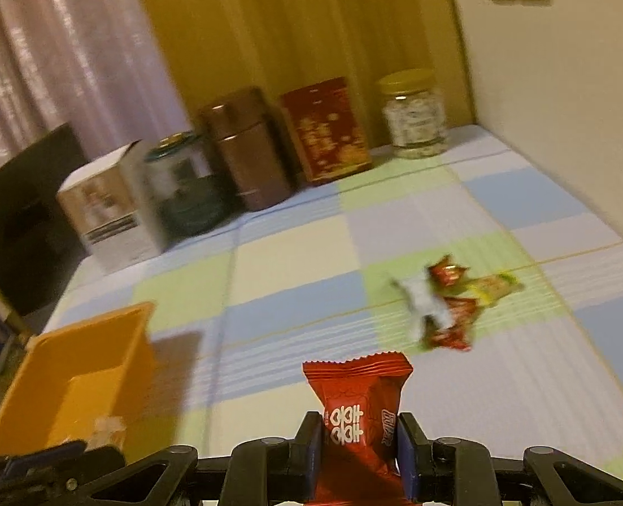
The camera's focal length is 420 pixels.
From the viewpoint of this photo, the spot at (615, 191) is 38 centimeters away.
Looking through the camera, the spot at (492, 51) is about 58 centimeters away.
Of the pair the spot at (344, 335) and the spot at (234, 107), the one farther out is the spot at (234, 107).
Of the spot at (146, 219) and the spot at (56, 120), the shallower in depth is the spot at (146, 219).
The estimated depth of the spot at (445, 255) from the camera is 45 centimeters.
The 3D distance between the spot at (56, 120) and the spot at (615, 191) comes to 183 centimeters.
